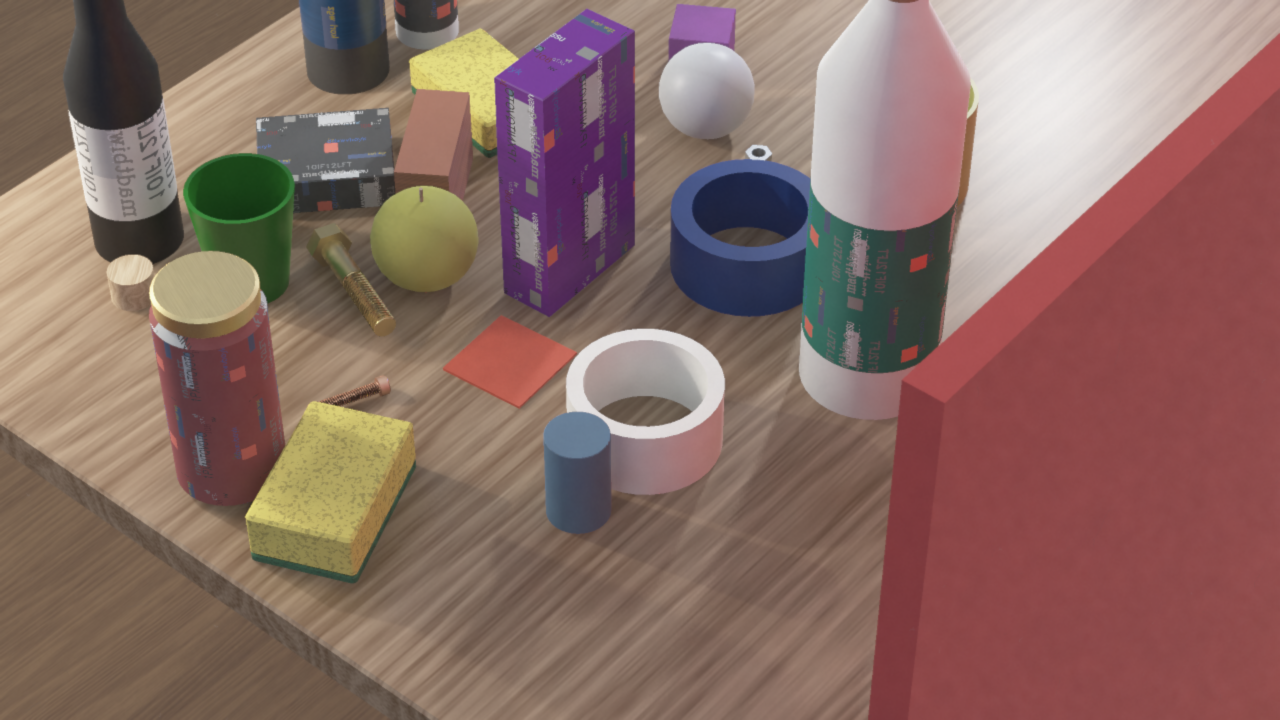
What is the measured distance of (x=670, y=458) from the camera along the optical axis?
5.045 ft

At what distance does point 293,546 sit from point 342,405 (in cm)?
13.8

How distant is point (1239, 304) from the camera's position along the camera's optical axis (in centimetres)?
121.7

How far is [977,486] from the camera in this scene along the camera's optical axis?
1047 millimetres

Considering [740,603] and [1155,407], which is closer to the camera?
[1155,407]

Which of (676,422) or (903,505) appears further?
(676,422)

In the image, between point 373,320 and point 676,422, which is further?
point 373,320

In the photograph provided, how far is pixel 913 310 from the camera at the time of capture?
1.545 meters

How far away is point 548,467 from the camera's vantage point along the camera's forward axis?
1506mm

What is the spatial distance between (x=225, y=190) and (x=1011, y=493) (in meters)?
0.748

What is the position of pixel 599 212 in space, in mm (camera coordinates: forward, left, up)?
(1664, 26, 95)

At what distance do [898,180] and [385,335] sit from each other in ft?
1.211

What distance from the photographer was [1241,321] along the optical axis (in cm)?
123.2

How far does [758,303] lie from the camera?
1664 mm

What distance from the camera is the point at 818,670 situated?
1.456 metres

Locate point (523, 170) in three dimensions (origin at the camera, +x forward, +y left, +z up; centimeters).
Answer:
(159.9, 7.2, 11.8)

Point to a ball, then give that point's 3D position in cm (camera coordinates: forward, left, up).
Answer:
(706, 91), at (175.8, -4.5, 18.4)

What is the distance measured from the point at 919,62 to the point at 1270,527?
1.079ft
